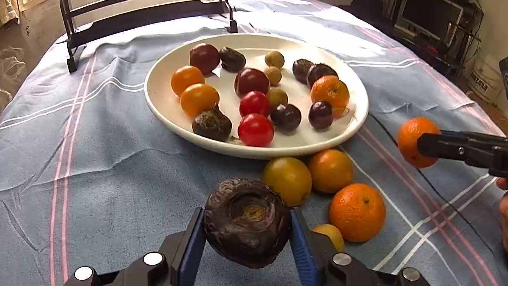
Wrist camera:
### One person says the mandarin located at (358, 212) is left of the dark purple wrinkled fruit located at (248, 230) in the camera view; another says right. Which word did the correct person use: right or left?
right

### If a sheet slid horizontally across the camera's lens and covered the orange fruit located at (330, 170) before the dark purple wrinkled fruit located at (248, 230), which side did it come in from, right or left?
right

